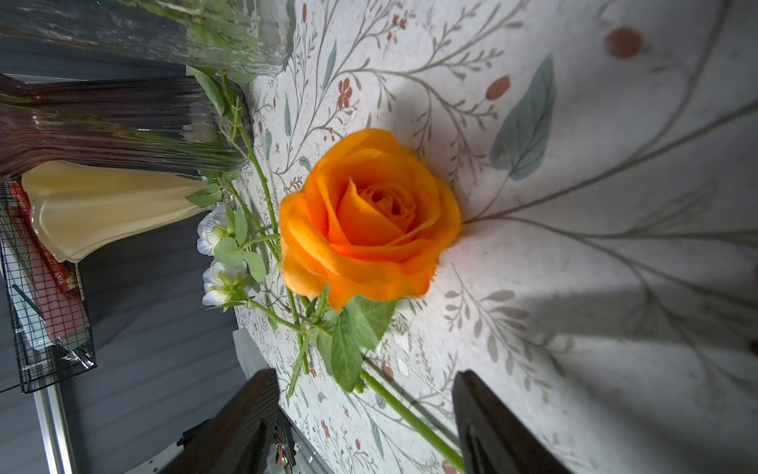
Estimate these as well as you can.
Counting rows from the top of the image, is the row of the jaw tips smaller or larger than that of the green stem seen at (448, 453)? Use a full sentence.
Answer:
The row number is smaller for the jaw tips.
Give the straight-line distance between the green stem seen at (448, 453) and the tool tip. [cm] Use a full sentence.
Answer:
The straight-line distance between the gripper tips and the green stem seen at (448, 453) is 8.4 centimeters.
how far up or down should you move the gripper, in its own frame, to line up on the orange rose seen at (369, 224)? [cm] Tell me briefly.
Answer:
You'd move 4.7 centimeters up.
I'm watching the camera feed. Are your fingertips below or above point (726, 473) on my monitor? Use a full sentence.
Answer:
In the camera image, the fingertips are above point (726, 473).
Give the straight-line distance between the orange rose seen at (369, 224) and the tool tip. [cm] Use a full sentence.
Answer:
The straight-line distance between the gripper tips and the orange rose seen at (369, 224) is 5.3 centimeters.
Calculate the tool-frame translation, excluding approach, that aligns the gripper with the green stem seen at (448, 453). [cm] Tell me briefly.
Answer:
You'd move 4.2 centimeters right and 7.2 centimeters down.
